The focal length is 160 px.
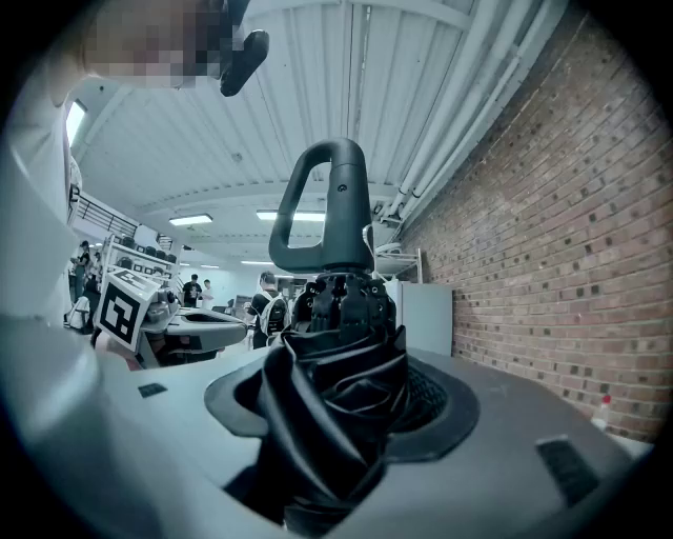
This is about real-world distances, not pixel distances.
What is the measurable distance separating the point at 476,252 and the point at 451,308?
0.532m

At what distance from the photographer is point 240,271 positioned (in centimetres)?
360.4

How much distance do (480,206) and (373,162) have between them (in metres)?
1.289

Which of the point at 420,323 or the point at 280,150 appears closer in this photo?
the point at 420,323

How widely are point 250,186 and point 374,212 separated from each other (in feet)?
6.696

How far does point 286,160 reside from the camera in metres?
1.727

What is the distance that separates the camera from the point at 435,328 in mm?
1160

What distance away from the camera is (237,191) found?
204.3 centimetres

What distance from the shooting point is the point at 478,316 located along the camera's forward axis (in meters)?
0.949

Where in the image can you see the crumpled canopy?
[330,359]

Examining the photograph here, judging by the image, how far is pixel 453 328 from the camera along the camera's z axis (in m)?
1.220

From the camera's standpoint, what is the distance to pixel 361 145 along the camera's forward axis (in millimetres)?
1488

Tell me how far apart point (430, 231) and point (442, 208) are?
32.3 centimetres

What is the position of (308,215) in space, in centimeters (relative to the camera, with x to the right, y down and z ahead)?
(-41.4, -75.4, 219.6)

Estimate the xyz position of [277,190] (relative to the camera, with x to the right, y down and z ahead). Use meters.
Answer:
(-0.857, -1.103, 2.042)

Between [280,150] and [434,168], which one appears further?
[280,150]

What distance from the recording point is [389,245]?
77.05 inches

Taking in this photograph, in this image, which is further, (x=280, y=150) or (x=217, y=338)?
(x=280, y=150)
